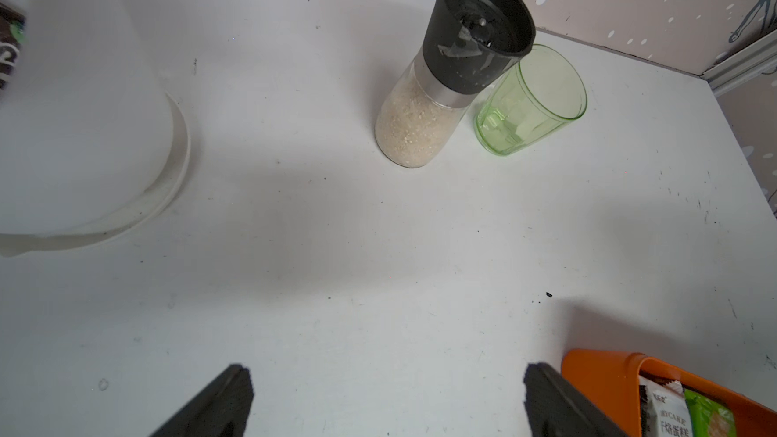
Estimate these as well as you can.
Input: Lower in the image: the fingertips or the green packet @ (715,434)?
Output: the green packet @ (715,434)
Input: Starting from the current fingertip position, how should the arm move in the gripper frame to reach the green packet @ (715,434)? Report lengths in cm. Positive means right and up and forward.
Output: (25, -16, 7)
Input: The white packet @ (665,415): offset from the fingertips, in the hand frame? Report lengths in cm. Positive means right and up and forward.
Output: (21, -14, 7)
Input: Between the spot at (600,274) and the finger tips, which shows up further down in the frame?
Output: the finger tips
